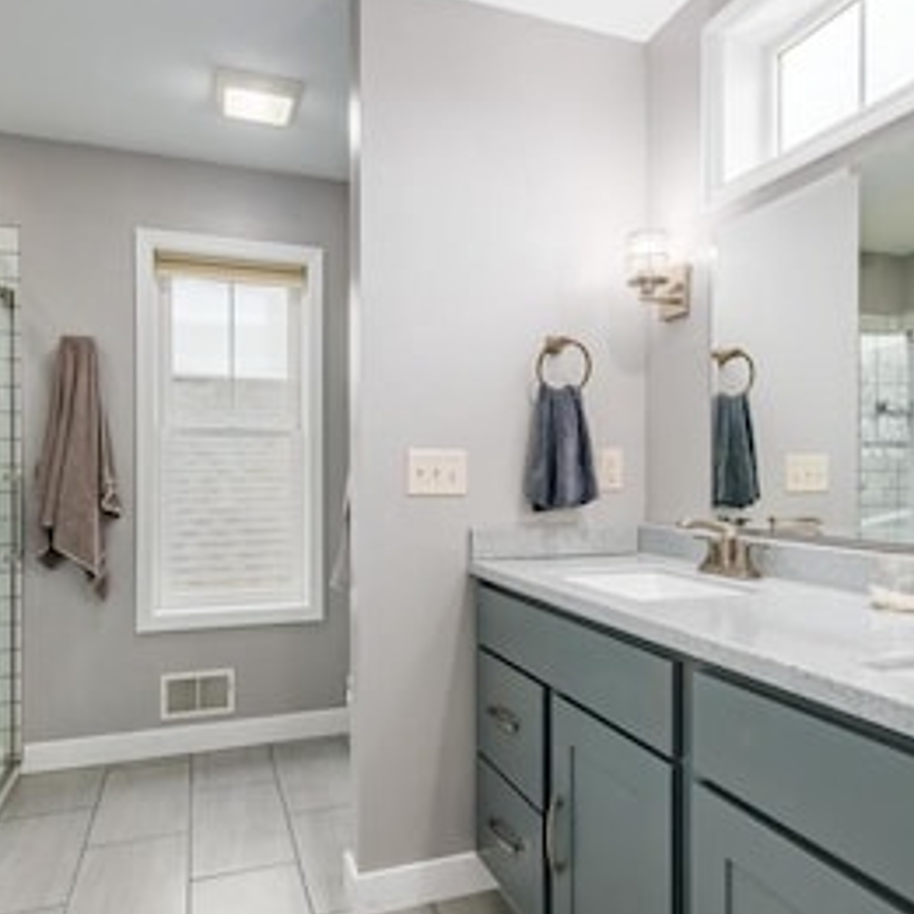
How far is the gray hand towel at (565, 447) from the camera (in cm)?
224.4
